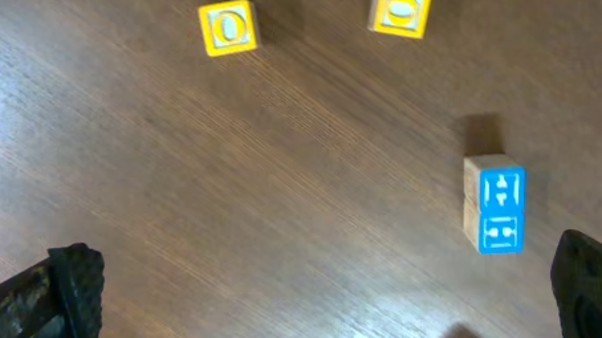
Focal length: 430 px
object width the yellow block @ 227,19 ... 0.032m
